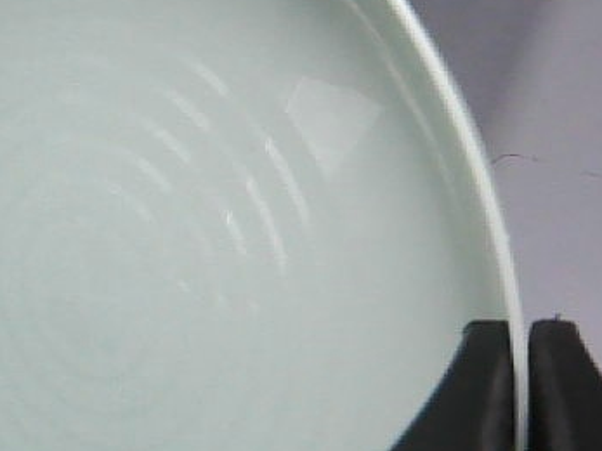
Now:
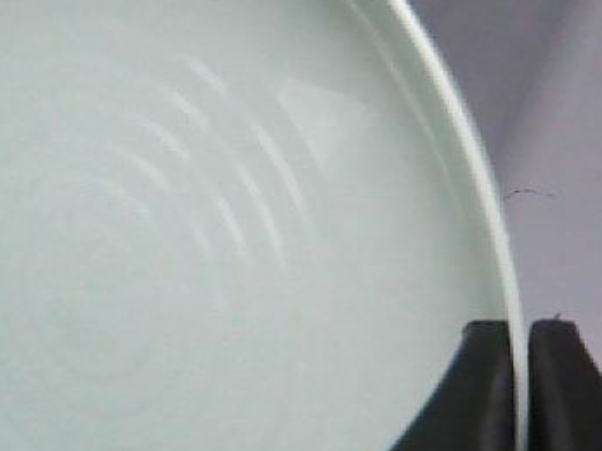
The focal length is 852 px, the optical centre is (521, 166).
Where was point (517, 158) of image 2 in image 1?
[503, 126]
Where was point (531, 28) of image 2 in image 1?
[513, 4]
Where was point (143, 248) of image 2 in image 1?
moved
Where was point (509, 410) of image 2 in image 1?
on the gripper
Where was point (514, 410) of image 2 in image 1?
on the gripper
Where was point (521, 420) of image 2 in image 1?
on the gripper
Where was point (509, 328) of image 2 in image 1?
on the gripper
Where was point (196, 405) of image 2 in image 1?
moved
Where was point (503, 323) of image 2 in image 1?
on the gripper
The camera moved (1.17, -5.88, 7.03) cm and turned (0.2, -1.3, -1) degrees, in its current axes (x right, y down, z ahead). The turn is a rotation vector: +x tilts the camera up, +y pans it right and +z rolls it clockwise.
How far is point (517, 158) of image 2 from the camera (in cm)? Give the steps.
Match in image 1: (503, 126)
Lens distortion: small
Corrected for the turn = (503, 126) rotated by (-0.2, 1.3, 1) degrees = (523, 129)
Disparity in y = 129 − 158 = -29 px
Pixels from centre = 129 − 166 = -37 px
Depth = (focal length × move down − pixels from centre × move ahead) ÷ disparity = (852 × (-5.88) − (-37) × 7.03) ÷ (-29) = (-5009.76 − (-260.11)) ÷ (-29) = -4749.65 ÷ (-29) = 163.8 cm
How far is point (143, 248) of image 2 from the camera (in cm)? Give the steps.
Match in image 1: it moved, so can't triangulate
Depth ≈ 14.8 cm
